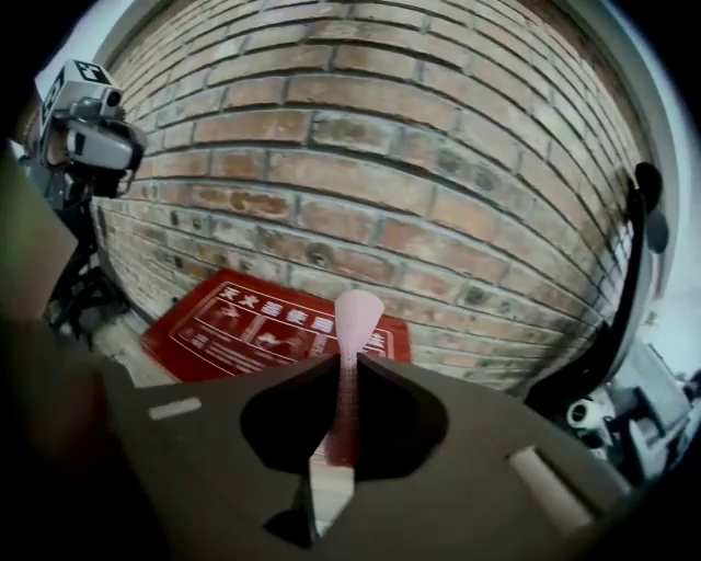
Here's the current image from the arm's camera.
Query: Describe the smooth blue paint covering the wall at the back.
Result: The wall at the back isn't smooth and blue; it is made of reddish-brown and tan bricks.
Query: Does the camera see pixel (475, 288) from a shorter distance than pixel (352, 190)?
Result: no
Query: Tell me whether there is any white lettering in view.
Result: Yes, there is white lettering on a red surface.
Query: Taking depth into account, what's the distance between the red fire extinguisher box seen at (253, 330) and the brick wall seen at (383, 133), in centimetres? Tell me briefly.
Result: Roughly 31.2cm.
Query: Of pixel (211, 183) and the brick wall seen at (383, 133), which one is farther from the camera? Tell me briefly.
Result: Pixel (211, 183).
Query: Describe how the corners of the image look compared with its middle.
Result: The corners are dark, almost black, while the middle is much brighter.
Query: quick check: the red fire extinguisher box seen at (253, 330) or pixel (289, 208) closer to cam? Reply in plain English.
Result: The red fire extinguisher box seen at (253, 330), by the look of it.
